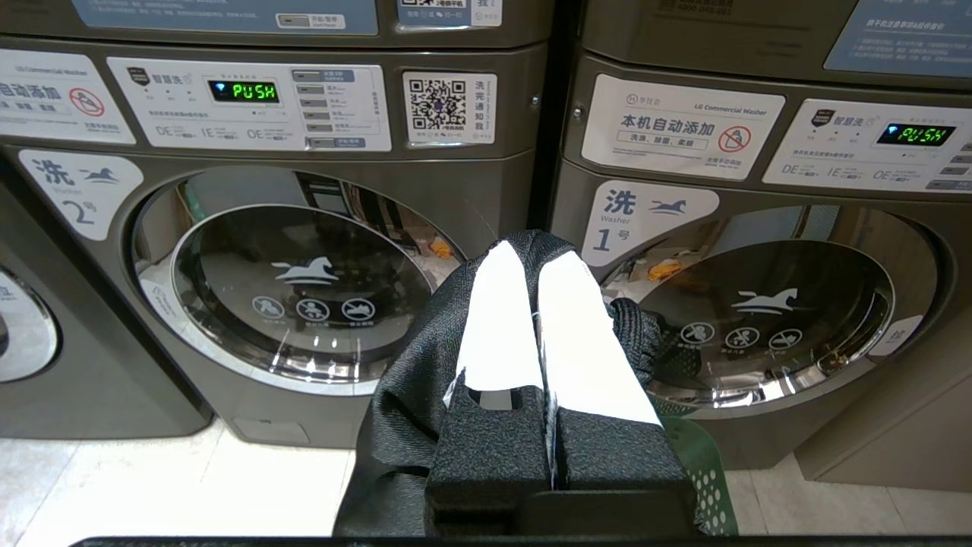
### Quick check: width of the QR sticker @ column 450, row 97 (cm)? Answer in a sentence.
The width of the QR sticker @ column 450, row 97 is 9.7 cm.

